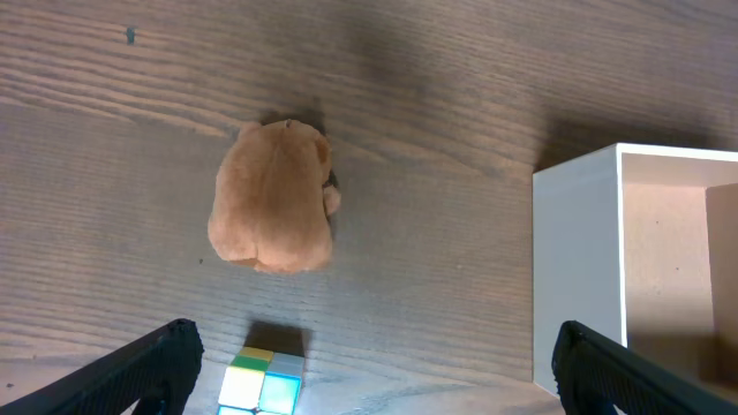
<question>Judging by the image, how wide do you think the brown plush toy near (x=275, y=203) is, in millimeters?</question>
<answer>92 mm.</answer>
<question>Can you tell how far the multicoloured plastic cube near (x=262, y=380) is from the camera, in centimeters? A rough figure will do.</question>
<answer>25 cm.</answer>
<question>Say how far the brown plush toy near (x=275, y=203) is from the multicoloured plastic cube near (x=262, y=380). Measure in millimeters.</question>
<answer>123 mm.</answer>
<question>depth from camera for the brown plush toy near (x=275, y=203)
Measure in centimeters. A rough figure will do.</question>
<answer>23 cm.</answer>
